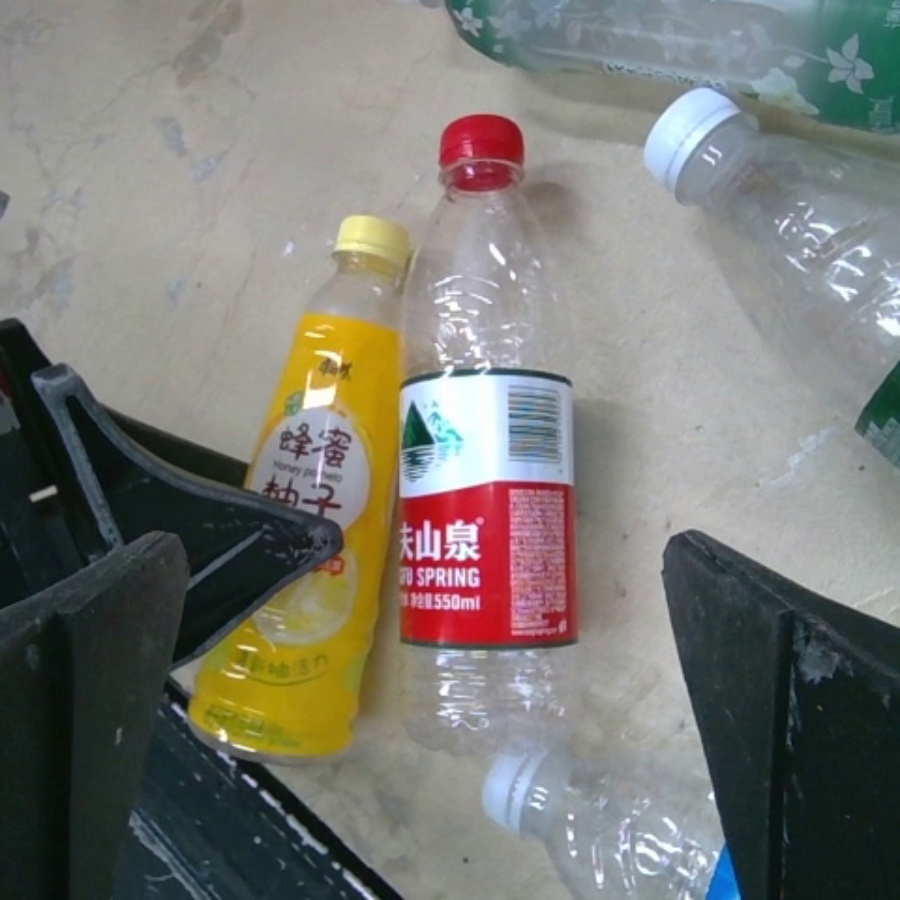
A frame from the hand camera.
1. To bring the red-capped bottle at 484,336 into the middle of the view after focusing on the yellow bottle at 274,702, should I tell the operator to pan right or left?
A) left
B) right
B) right
2. Suppose the yellow bottle at 274,702 gets carried past the red-capped bottle at 484,336 to its far side. Would it go left or right across the image?
A) right
B) left
A) right
